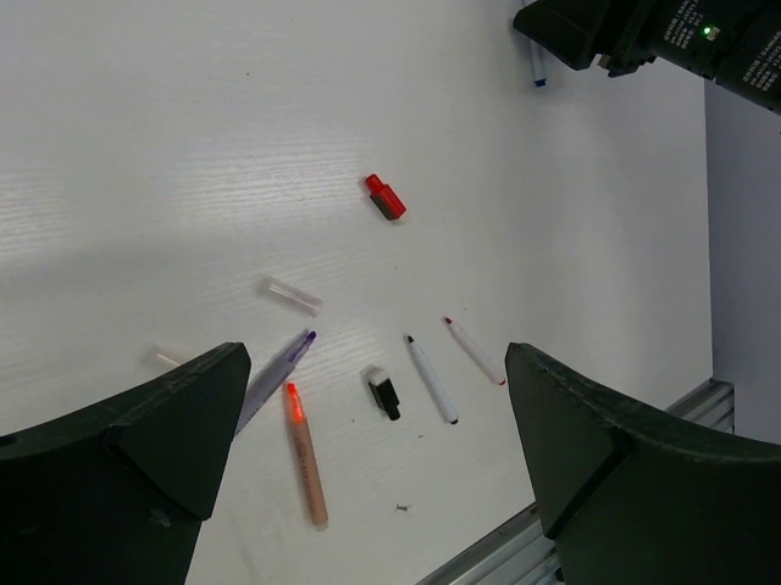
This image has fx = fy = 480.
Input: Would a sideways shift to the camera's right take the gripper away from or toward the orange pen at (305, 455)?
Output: Away from.
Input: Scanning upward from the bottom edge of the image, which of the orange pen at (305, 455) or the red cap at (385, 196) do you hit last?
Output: The red cap.
